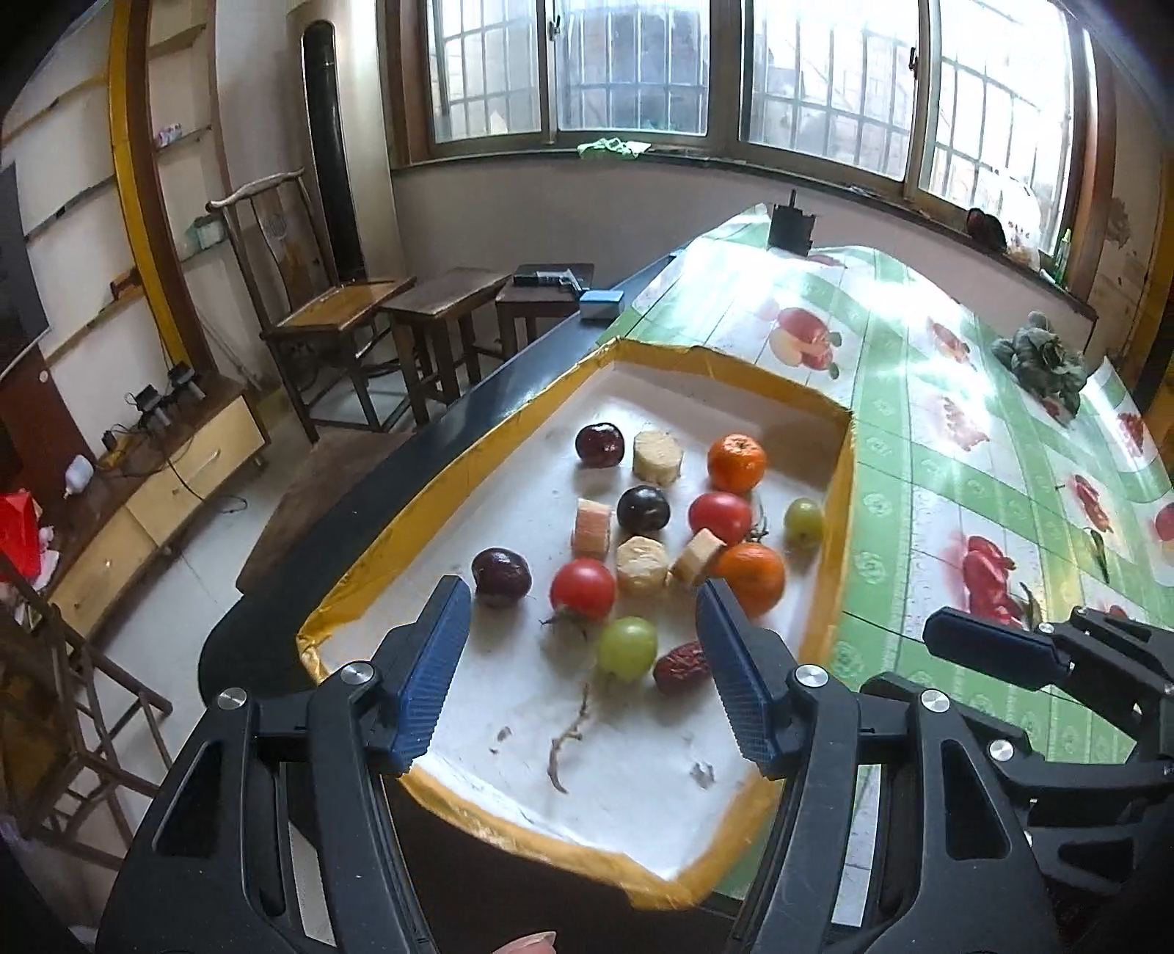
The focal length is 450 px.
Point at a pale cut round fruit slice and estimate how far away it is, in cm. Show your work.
Pixel: (658, 455)
Edge pixels: (633, 457), (682, 458)
Size in the image = √((682 - 633)² + (458 - 457)²) = 49 px
Real size ≈ 3.0 cm
Distance = focal length · real size / size in the image = 450 · 3.0 / 49 = 27.6 cm
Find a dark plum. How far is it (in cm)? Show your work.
Pixel: (503, 581)
Edge pixels: (496, 547), (507, 606)
Size in the image = √((507 - 496)² + (606 - 547)²) = 60 px
Real size ≈ 2.8 cm
Distance = focal length · real size / size in the image = 450 · 2.8 / 60 = 21.0 cm
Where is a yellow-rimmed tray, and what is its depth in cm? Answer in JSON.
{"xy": [642, 820], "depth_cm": 14.0}
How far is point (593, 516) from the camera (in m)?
0.226
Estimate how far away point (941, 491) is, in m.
0.266
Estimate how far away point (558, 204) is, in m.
1.396
